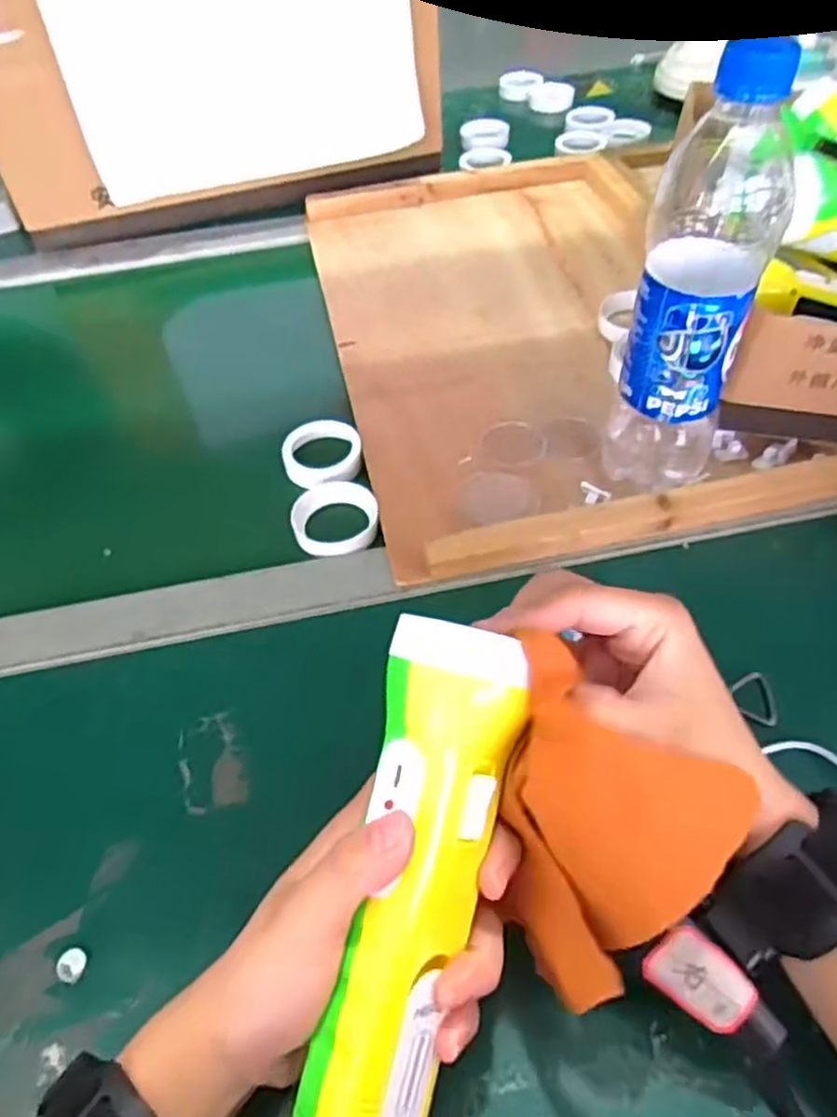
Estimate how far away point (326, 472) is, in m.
0.49
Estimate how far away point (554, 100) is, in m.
0.89
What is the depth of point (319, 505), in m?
0.46
